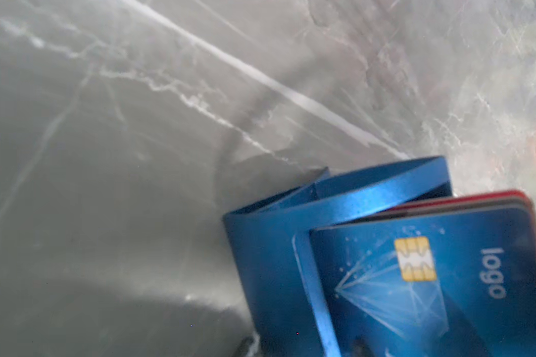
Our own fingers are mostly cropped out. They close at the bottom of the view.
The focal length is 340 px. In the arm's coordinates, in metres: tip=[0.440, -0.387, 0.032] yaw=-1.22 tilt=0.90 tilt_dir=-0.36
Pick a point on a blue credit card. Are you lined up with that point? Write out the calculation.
Blue credit card: pixel (433, 280)
Going straight down, the gripper lands at: (310, 353)
Offset right in the image ~ 0.010 m
Offset up in the image ~ 0.022 m
Image right, in the arm's axes = (cos(yaw), sin(yaw)) = (cos(-1.22), sin(-1.22)) = (0.344, -0.939)
Image up, in the arm's axes = (-sin(yaw), cos(yaw)) = (0.939, 0.344)
Move = offset right * image right + offset up * image up = 0.010 * (0.344, -0.939) + 0.022 * (0.939, 0.344) = (0.024, -0.002) m
Goal = tip + move = (0.440, -0.387) + (0.024, -0.002) = (0.464, -0.389) m
Distance to move = sqrt(0.024**2 + (-0.002)**2) = 0.024 m
Lined up (within 0.02 m)? 0.024 >= 0.02, so no
